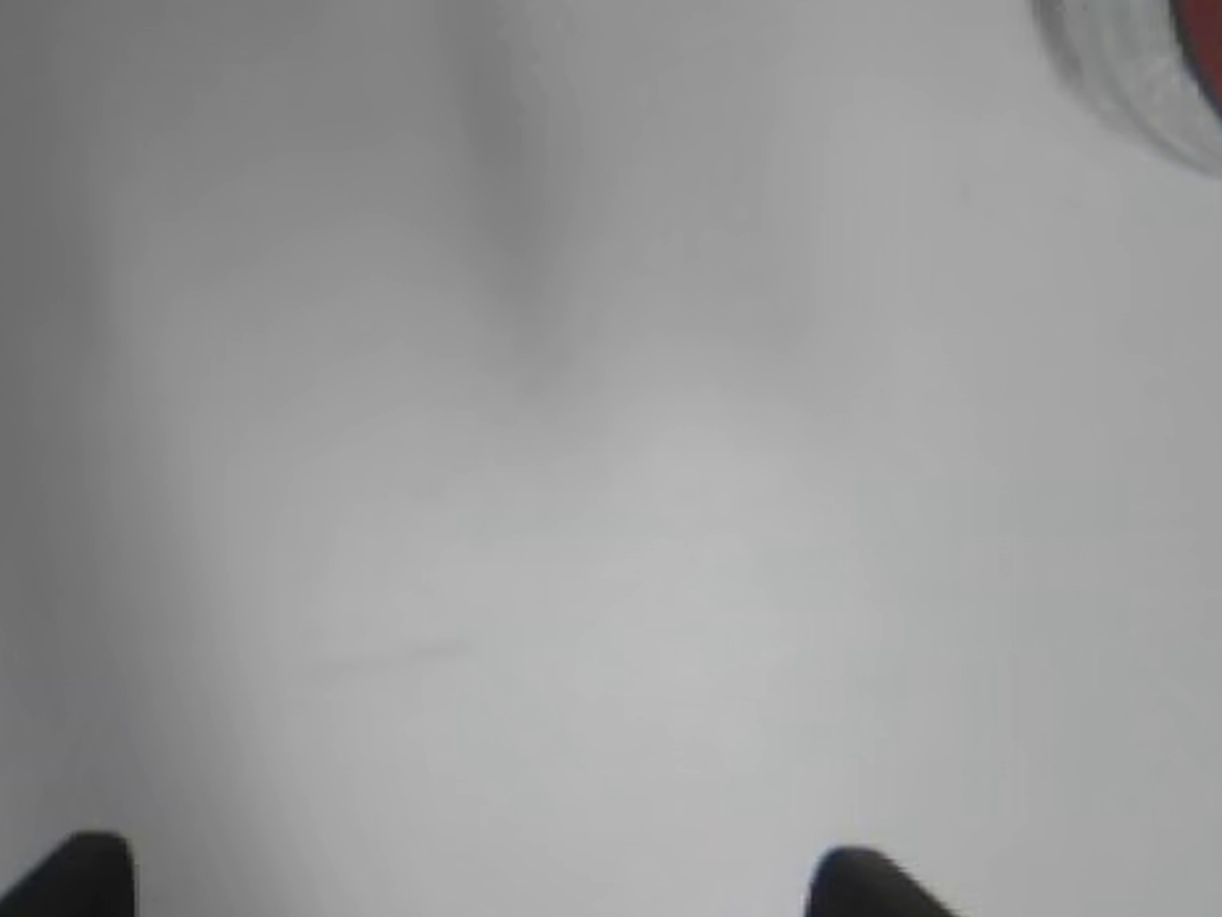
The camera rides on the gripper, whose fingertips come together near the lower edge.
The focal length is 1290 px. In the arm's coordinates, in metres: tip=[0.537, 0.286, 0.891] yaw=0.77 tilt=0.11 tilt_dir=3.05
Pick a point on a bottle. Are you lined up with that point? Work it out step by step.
Bottle: at (1183, 98)
Spot straight below the gripper: (514, 574)
Offset right in the picture ≈ 0.087 m
Offset up in the picture ≈ 0.076 m
Picture right, in the arm's axes = (cos(yaw), sin(yaw)) = (cos(0.77), sin(0.77)) = (0.718, 0.696)
Picture up, in the arm's axes = (-sin(yaw), cos(yaw)) = (-0.696, 0.718)
Move = offset right · picture right + offset up · picture up = 0.087 · (0.718, 0.696) + 0.076 · (-0.696, 0.718) = (0.010, 0.115) m
Target = tip + move = (0.537, 0.286) + (0.010, 0.115) = (0.547, 0.401) m
Distance to move = √(0.010² + 0.115²) = 0.115 m
Lined up (within 0.02 m)? 0.115 ≥ 0.02, so no
